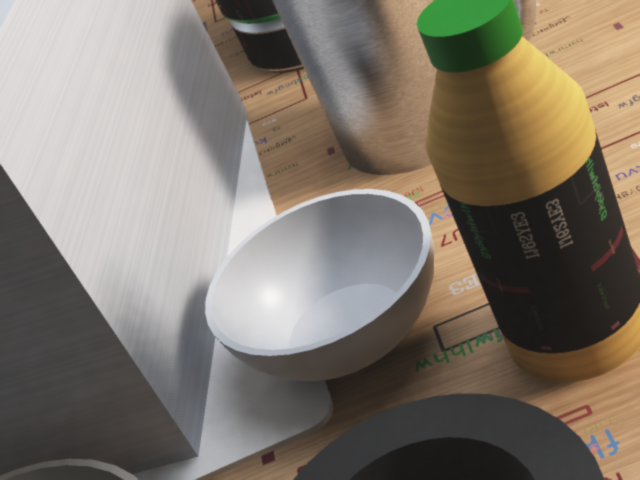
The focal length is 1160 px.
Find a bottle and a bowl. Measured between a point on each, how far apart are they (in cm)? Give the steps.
Bottle: at (529, 193), depth ≈ 36.2 cm
Bowl: at (324, 285), depth ≈ 49.5 cm
Gap across the image ≈ 7.2 cm
Depth gap = 49.5 - 36.2 = 13.3 cm
Straight-line distance = sqrt(gap across the image^2 + depth gap^2) = sqrt(7.2^2 + 13.3^2) = 15.1 cm
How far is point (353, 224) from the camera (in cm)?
49.1
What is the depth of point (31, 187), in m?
0.387
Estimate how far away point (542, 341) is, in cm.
40.2
